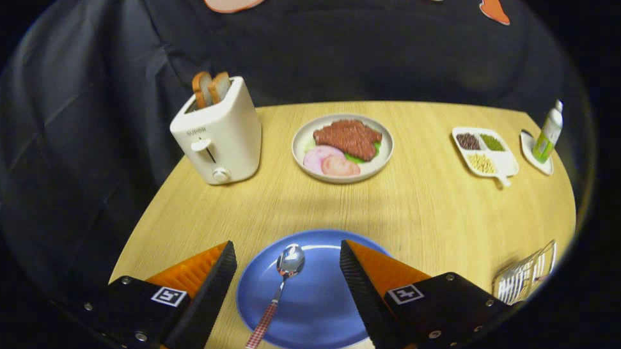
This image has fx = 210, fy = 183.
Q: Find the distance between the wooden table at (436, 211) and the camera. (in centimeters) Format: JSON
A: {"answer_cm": 28.9}
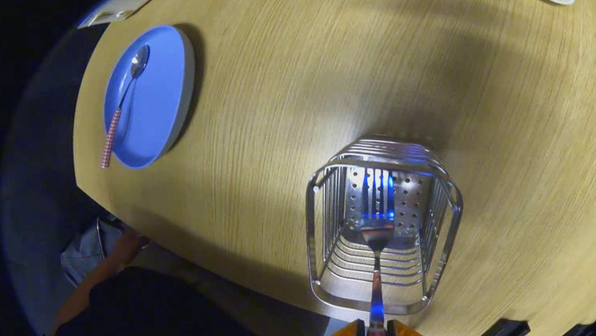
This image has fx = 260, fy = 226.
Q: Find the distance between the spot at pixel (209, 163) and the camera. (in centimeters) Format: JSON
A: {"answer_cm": 28.1}
